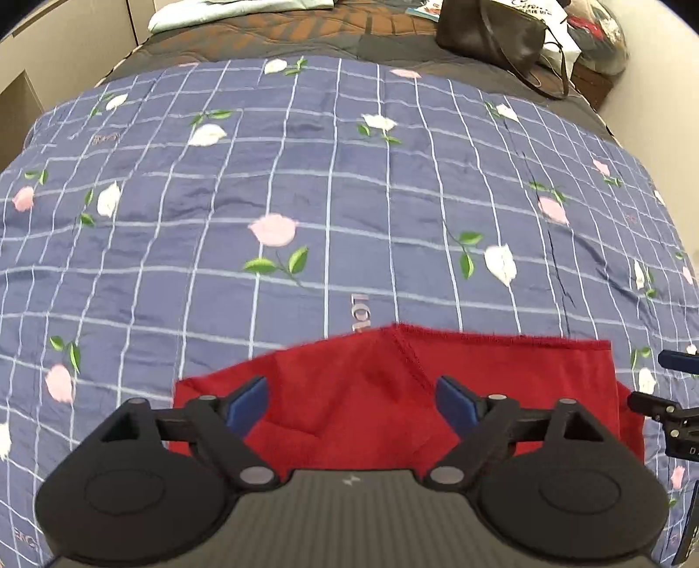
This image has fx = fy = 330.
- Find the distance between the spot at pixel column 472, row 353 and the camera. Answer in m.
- About 0.291 m
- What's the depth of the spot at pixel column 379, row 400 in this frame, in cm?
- About 27.1 cm
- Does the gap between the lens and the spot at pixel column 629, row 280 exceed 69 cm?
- No
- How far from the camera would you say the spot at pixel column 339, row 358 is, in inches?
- About 10.6 in
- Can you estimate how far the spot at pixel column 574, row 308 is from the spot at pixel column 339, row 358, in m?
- About 0.307 m
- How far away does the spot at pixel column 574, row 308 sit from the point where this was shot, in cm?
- About 34.4 cm
